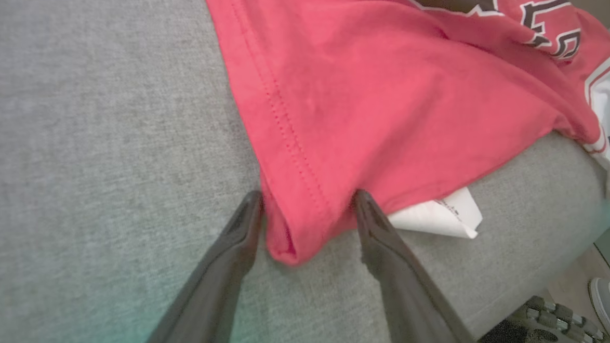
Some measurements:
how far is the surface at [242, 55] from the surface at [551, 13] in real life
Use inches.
8.9 inches
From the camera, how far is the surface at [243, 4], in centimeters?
12.6 centimeters
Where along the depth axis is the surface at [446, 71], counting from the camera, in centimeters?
16.0 centimeters
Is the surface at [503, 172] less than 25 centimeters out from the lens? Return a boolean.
true
